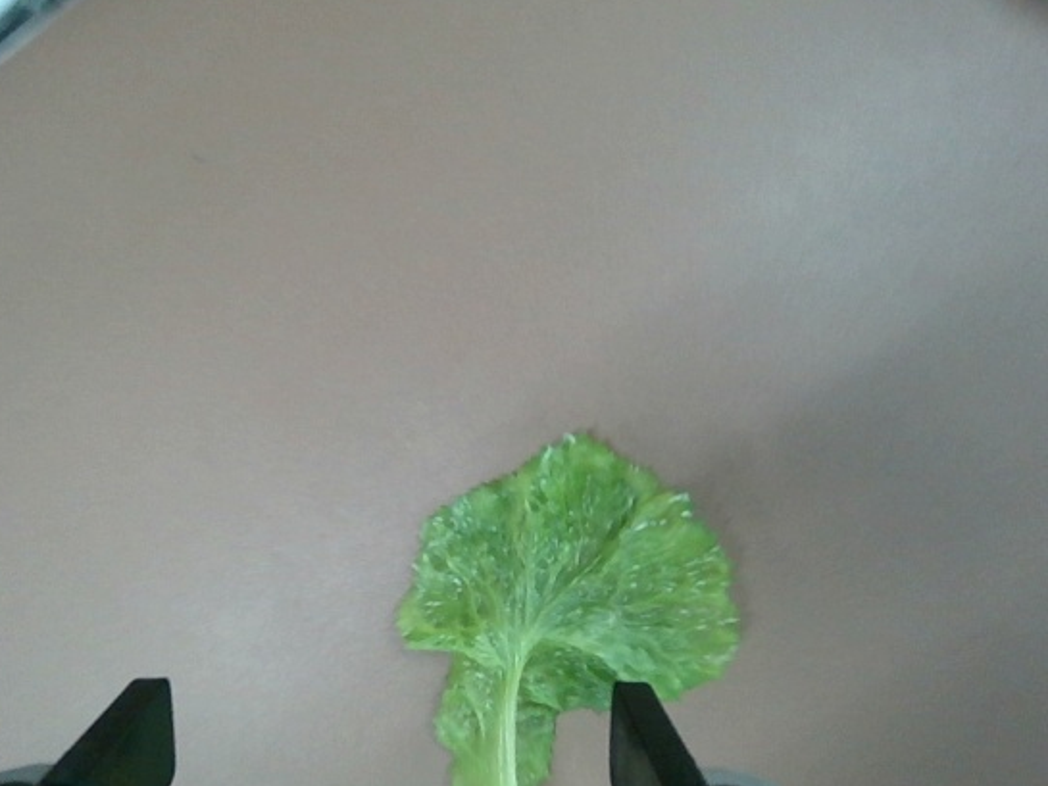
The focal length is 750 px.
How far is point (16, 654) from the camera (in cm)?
34.6
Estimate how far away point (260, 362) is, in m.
0.33
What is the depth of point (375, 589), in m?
0.32
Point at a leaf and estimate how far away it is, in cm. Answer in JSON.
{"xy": [572, 577], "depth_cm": 29.7}
